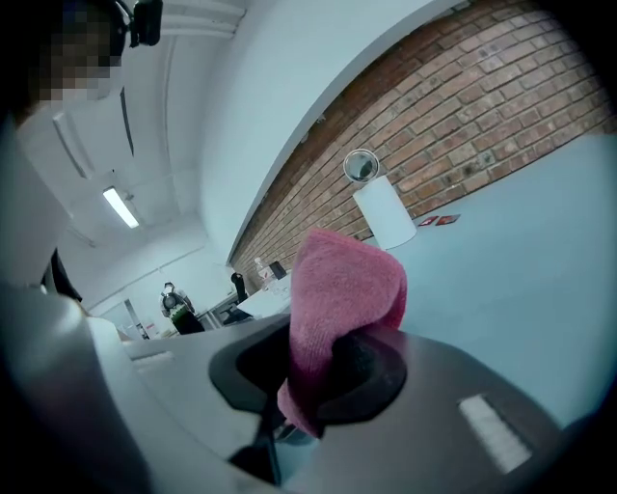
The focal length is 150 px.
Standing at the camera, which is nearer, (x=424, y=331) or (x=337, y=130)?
(x=424, y=331)

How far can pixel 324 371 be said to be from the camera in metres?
0.072

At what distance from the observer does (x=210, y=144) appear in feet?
4.479

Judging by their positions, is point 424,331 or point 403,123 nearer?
point 424,331

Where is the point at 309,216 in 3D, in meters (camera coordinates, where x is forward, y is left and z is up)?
(0.983, -0.003, 0.176)

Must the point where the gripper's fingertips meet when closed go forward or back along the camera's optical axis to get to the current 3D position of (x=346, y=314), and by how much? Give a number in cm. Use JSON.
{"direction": "back", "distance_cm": 3.2}

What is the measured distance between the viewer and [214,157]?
4.589 feet

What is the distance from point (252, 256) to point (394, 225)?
2.004 m

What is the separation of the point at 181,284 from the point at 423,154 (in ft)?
13.838

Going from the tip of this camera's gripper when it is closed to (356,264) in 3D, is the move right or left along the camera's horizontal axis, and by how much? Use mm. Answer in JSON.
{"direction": "right", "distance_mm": 37}

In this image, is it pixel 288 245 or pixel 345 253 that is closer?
pixel 345 253

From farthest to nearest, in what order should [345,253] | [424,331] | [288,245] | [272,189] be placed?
[288,245], [272,189], [424,331], [345,253]

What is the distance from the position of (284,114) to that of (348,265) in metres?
0.877

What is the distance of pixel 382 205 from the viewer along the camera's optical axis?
16.02 inches

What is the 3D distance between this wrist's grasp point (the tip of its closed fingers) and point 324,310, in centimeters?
3.7

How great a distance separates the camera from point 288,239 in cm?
125.7

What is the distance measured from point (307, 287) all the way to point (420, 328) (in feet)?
0.545

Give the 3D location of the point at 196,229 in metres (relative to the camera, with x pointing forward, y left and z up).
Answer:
(3.245, 2.955, 0.347)

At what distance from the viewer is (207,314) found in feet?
8.199

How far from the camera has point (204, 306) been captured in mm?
2722

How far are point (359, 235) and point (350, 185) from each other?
27.5cm

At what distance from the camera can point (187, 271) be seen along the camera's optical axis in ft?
9.213

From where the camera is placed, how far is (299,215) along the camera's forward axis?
1050mm

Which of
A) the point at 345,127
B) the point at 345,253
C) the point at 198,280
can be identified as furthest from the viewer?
the point at 198,280

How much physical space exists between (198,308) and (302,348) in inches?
150.64

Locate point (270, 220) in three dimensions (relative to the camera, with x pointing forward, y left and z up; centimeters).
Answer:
(134.0, 36.8, 20.8)

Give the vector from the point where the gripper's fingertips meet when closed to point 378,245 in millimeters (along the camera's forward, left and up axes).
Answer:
(432, -276, 41)
